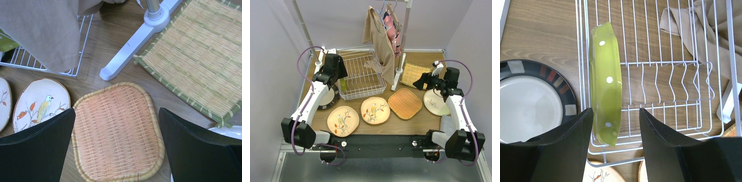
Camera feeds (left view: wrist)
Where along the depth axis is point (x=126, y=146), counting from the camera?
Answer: About 31.0 centimetres.
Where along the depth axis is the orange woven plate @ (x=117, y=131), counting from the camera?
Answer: About 32.6 centimetres.
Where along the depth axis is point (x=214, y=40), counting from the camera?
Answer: About 29.7 centimetres.
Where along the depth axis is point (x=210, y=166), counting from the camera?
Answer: About 6.3 centimetres.
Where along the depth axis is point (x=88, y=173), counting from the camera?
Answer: About 31.9 centimetres.
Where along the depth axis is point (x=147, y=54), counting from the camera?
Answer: About 32.6 centimetres.
